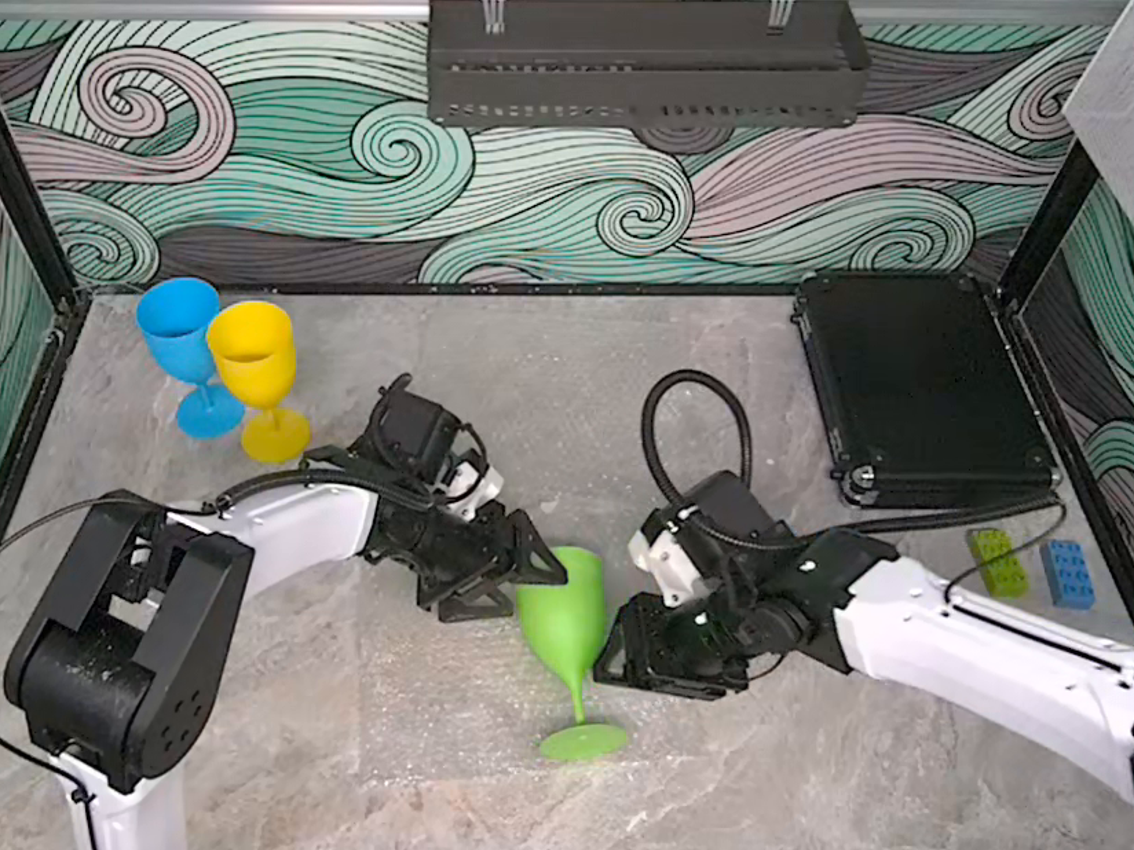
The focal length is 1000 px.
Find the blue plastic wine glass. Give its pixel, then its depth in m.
(178, 315), 0.992 m
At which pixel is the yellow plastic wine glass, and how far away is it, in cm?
(252, 341), 102.0 cm
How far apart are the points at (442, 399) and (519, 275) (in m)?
0.23
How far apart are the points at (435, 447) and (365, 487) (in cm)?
13.7
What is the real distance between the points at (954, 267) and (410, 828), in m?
0.94
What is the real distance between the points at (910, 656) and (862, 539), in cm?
9.1
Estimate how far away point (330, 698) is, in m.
0.91
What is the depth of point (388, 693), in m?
0.91
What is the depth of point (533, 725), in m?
0.88
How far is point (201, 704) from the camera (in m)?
0.53
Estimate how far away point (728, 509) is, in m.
0.69
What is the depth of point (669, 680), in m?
0.74
